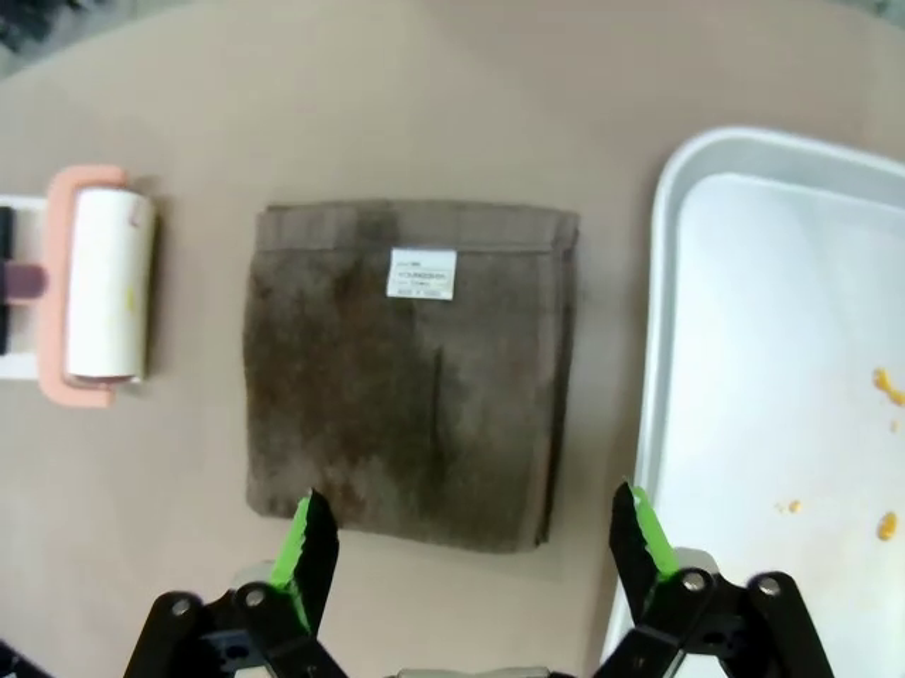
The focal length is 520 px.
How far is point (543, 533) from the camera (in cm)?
23.9
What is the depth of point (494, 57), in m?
0.24
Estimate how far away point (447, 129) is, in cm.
24.8
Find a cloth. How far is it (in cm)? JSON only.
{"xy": [412, 383], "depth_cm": 24.4}
